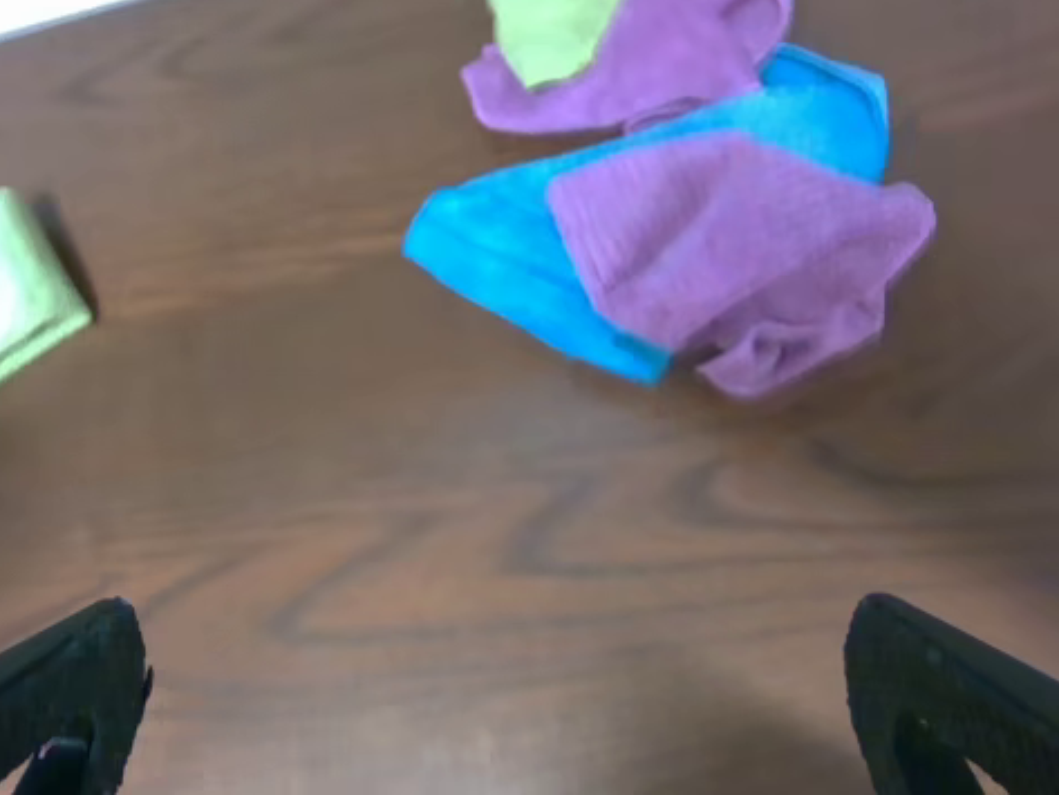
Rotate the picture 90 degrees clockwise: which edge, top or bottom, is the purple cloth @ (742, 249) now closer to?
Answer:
bottom
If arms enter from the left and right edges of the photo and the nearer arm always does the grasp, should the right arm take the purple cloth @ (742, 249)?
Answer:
yes
